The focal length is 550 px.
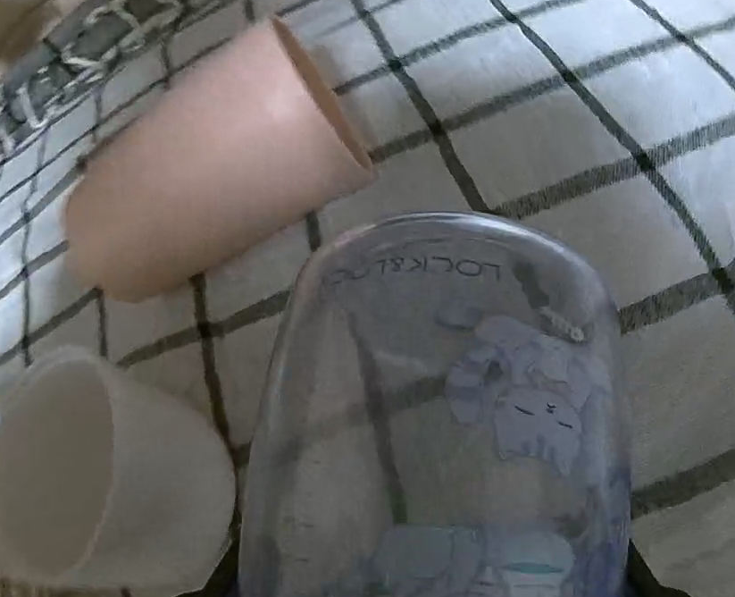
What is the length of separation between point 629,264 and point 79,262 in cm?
19.7

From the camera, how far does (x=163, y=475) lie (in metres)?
0.138

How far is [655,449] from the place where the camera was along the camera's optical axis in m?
0.135

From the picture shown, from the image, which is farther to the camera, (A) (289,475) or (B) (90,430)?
(B) (90,430)

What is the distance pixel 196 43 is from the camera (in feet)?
1.093

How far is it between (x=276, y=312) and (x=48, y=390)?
0.089 meters

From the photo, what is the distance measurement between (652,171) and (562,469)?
0.460 ft

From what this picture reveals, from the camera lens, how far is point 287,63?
0.160 m

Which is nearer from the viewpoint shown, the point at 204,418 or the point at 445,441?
the point at 445,441

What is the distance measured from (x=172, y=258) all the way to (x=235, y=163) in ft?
0.156

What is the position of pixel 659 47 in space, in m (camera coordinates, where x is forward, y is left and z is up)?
(0.201, -0.123, 0.117)

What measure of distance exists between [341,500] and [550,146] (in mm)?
162

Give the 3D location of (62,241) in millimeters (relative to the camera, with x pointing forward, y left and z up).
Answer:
(289, 181, 40)

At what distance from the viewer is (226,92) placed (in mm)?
168

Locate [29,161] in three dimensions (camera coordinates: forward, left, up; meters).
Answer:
(0.365, 0.266, 0.118)

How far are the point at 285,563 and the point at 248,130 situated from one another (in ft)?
0.440

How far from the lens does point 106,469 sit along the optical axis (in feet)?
0.397

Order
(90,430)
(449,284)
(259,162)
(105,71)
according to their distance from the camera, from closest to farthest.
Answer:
(449,284), (90,430), (259,162), (105,71)

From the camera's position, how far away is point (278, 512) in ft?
0.281

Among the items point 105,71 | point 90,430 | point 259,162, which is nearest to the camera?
point 90,430

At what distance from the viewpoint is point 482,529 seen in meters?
0.075

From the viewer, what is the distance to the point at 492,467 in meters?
0.079
